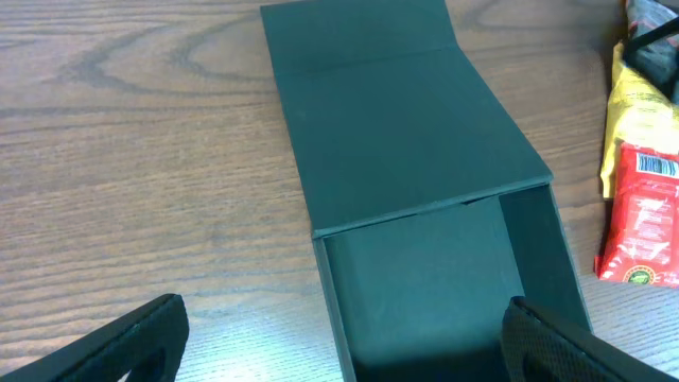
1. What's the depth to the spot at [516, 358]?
8.8 cm
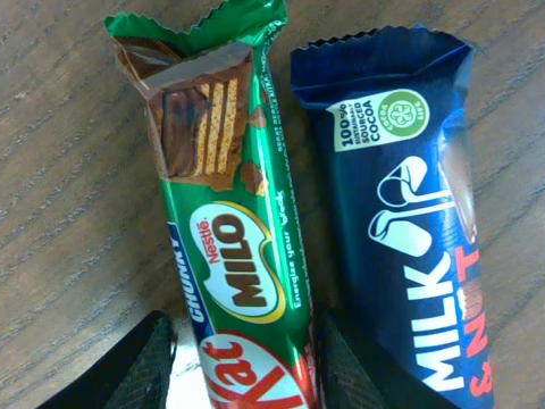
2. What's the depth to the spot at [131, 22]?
7.0 cm
